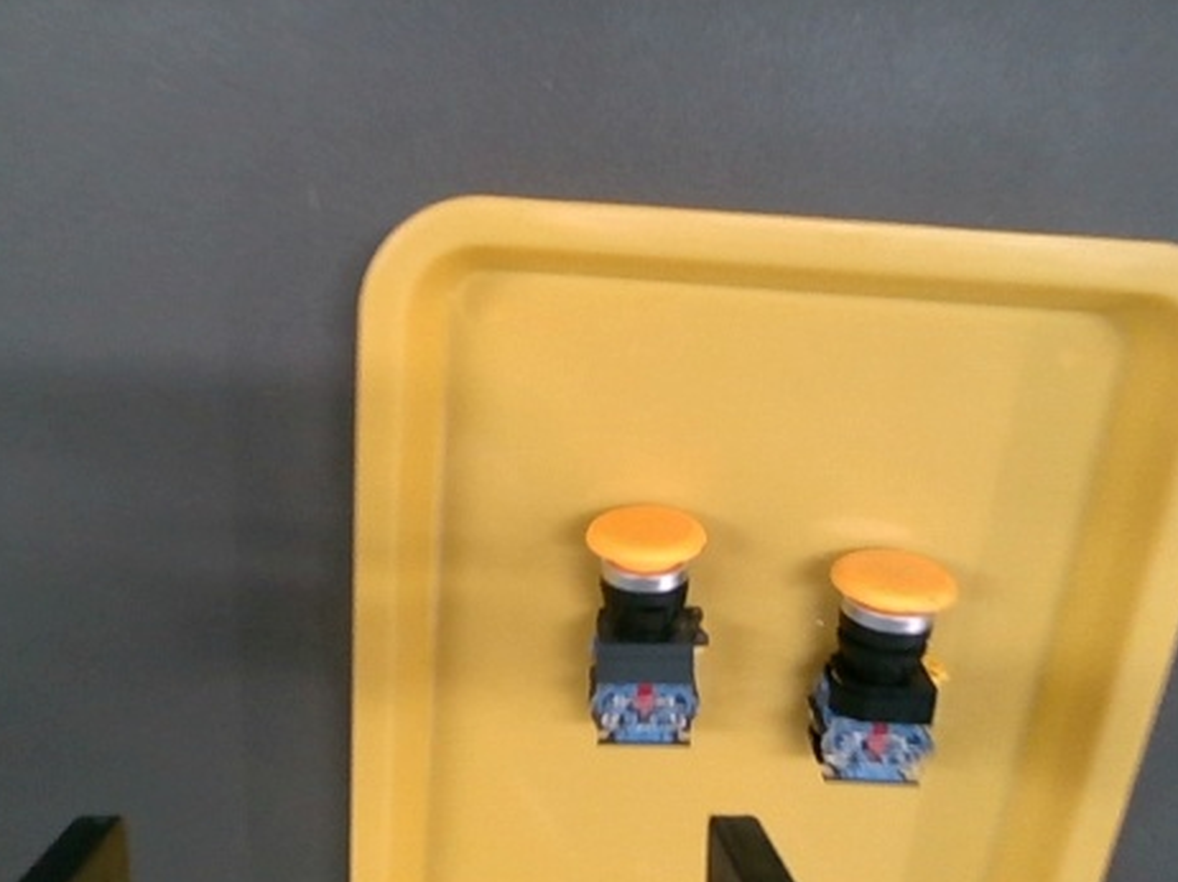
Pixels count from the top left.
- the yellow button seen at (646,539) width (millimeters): 37
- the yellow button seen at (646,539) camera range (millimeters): 316
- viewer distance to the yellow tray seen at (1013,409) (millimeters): 321
